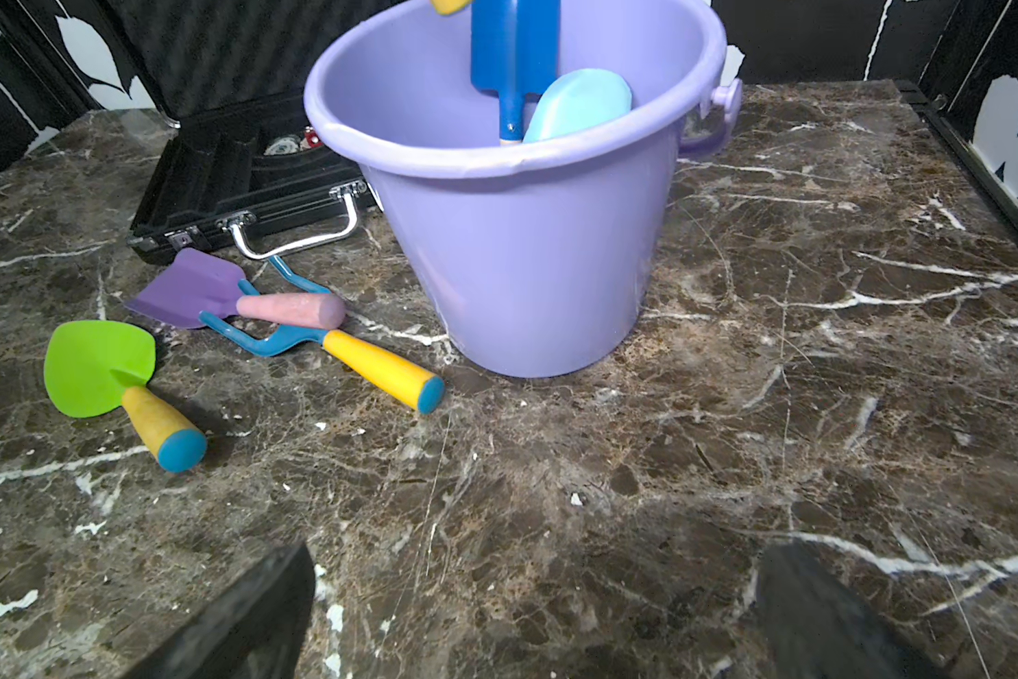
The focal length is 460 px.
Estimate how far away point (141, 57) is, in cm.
51.3
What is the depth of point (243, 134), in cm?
55.8
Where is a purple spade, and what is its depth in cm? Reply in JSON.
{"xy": [184, 295], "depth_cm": 39.9}
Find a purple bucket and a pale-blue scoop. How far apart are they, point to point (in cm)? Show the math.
Purple bucket: pixel (532, 249), depth ≈ 21.4 cm
Pale-blue scoop: pixel (578, 101), depth ≈ 30.7 cm
Offset across the image ≈ 10.6 cm
Depth offset = 30.7 - 21.4 = 9.3 cm
Total distance = √(offset across the image² + depth offset²) = √(10.6² + 9.3²) = 14.1 cm
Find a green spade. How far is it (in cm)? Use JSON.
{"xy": [95, 367], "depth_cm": 35.6}
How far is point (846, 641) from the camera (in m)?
0.069
